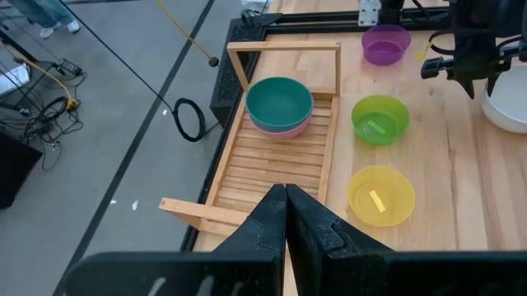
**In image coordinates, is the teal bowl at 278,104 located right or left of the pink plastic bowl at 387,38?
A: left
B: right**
A

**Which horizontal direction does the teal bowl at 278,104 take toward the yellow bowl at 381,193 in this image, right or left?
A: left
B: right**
B

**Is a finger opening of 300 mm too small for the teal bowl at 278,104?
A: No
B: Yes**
A

